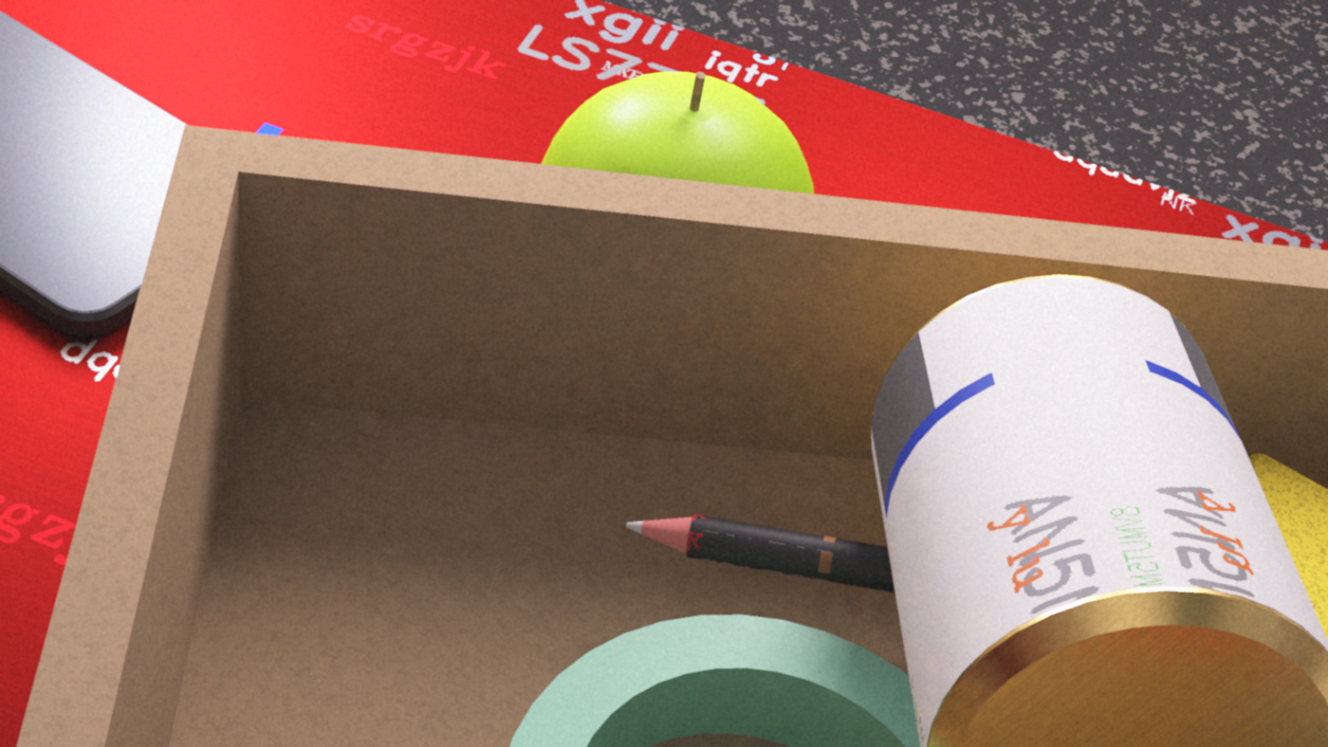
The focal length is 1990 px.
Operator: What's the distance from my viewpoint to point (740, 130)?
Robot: around 19.2 inches
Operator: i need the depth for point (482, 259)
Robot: around 17.8 inches
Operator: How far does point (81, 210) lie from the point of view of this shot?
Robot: around 20.3 inches
